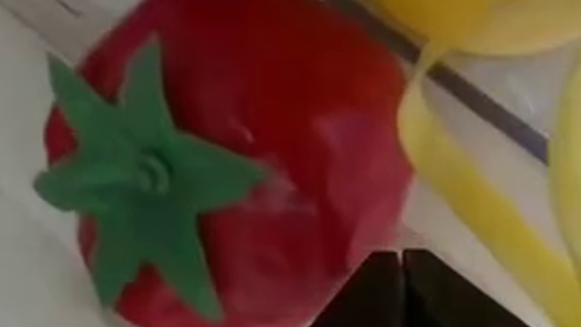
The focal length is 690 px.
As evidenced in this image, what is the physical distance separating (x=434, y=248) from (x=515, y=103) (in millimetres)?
39

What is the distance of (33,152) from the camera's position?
0.569ft

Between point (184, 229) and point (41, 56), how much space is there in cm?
8.5

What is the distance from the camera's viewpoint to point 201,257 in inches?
4.26

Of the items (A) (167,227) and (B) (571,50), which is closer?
(A) (167,227)

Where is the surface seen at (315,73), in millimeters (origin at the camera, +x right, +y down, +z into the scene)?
(4, -14, 110)

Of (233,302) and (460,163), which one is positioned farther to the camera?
(460,163)

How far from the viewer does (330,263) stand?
111 millimetres

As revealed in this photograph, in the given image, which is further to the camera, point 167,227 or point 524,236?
point 524,236

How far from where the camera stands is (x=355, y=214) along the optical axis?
11.1cm

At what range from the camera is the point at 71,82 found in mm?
114

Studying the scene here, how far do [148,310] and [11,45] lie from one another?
0.088m

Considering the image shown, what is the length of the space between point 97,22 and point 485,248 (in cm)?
10.7

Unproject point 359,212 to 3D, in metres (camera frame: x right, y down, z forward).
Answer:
(0.011, 0.008, 0.111)

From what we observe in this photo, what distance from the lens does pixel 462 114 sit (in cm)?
16.0

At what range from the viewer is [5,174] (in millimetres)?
175

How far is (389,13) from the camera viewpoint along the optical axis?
0.518 feet

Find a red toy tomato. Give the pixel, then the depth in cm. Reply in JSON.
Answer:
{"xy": [212, 187], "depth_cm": 10.6}
